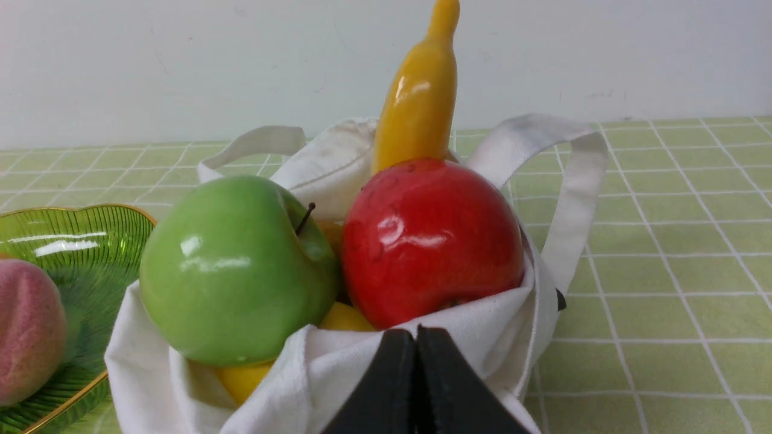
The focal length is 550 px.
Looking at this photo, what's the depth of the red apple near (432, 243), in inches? 8.1
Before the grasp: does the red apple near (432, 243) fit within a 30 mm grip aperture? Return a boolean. False
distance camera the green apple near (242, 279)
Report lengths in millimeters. 209
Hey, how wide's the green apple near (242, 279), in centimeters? 7.6
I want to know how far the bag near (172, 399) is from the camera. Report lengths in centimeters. 22.5
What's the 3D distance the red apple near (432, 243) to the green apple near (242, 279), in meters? 0.074
